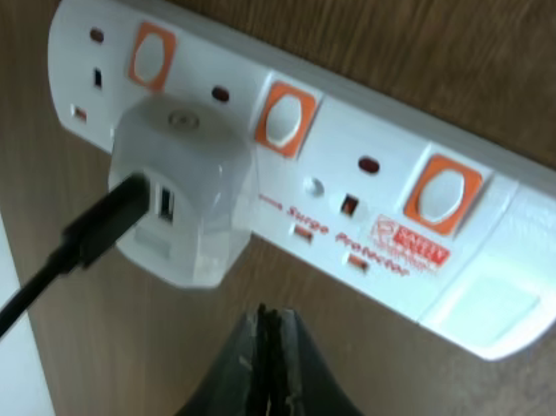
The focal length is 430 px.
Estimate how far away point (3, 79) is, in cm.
24.3
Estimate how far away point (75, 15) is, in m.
0.161
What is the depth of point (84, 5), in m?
0.159
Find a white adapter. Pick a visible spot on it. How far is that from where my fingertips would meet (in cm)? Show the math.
Where the fingertips would meet: pixel (266, 334), depth: about 9.5 cm
White adapter: pixel (178, 145), depth: about 12.6 cm
Forward = object depth - fingertip depth = 12.6 - 9.5 = 3.1 cm
Right of the fingertips: about -2.6 cm
Down from the fingertips: about -4.4 cm
Straight-line distance = sqrt(forward^2 + right^2 + down^2) = sqrt(3.1^2 + (-2.6)^2 + (-4.4)^2) = 6.0 cm
